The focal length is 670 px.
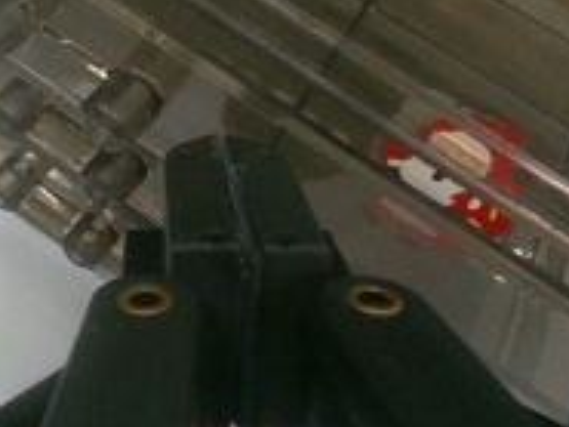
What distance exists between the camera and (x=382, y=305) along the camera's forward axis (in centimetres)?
7.4

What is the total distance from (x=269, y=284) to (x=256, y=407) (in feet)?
0.046

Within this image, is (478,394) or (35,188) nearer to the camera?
(478,394)

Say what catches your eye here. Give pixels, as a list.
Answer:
- clear drawer handles [63, 75]

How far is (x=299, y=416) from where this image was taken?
0.259 ft

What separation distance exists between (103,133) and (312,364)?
0.209ft

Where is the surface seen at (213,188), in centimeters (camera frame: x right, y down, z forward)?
(-0.9, -0.3, 8.6)

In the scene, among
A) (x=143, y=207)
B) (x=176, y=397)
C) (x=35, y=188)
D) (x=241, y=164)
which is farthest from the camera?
(x=35, y=188)

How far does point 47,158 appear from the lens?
0.145 metres

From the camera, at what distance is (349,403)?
65mm

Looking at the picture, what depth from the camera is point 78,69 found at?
109 mm

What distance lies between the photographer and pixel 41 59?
0.112 meters

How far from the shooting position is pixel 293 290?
0.076 metres

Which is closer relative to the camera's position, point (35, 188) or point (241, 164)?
point (241, 164)

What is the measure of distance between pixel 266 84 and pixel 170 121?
0.023 metres

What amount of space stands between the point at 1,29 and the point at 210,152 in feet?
0.176

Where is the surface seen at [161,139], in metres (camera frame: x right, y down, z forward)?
(-0.021, -0.012, 0.110)

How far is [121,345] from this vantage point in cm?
6.2
